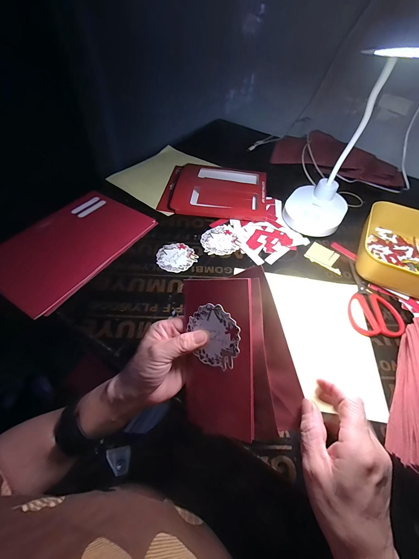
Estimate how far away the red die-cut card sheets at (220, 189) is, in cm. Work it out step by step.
Edge pixels: (157, 205), (270, 217)
True size ≈ 27.4 cm
Size in pixels = √((270 - 157)² + (217 - 205)²) = 114 px
Focal length ≈ 250 px
Depth = focal length · true size / size in pixels = 250 · 27.4 / 114 = 60.1 cm
